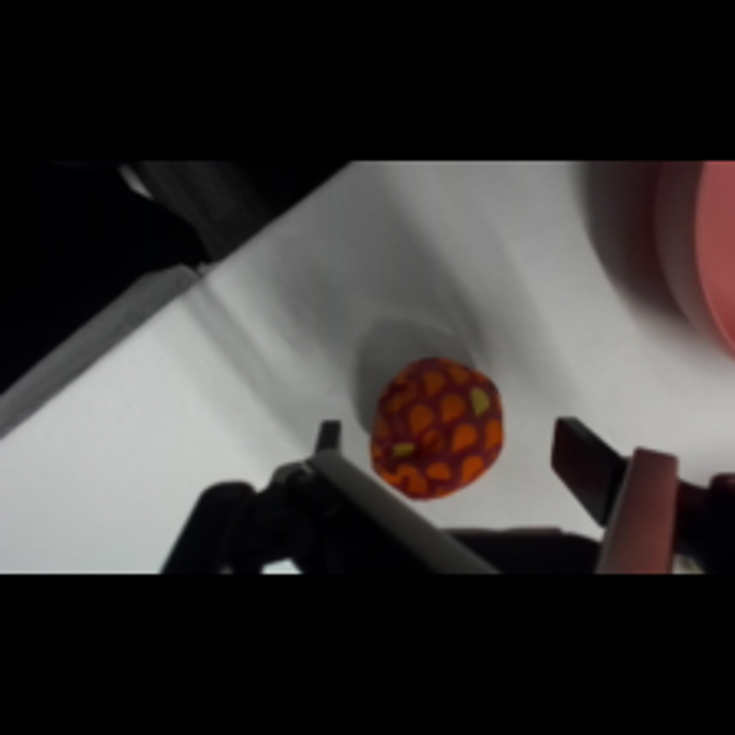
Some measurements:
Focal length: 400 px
Prompt: the red ball how wide
Response: 56 millimeters

Prompt: The white table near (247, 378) and the red ball: which is further from the camera?
Response: the white table

